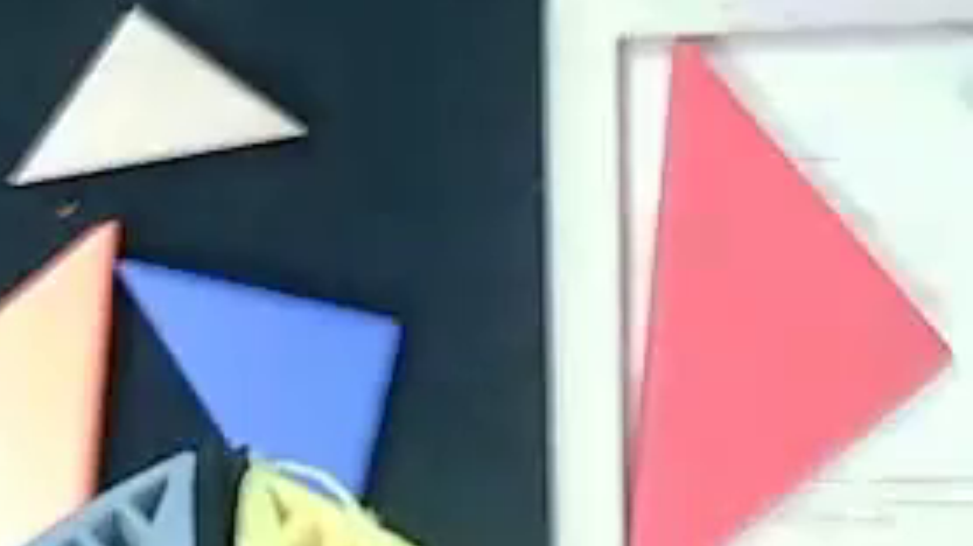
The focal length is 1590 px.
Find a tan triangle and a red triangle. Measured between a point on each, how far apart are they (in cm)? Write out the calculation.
Tan triangle: at (152, 96), depth ≈ 25.5 cm
Red triangle: at (782, 337), depth ≈ 25.4 cm
Difference across the image ≈ 10.8 cm
Depth difference = 25.5 − 25.4 = 0.1 cm
Total distance = √(difference across the image² + depth difference²) = √(10.8² + 0.1²) = 10.8 cm
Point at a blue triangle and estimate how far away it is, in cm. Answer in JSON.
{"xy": [285, 372], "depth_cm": 25.7}
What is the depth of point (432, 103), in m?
0.26
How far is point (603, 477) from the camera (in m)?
0.26
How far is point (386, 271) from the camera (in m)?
0.26
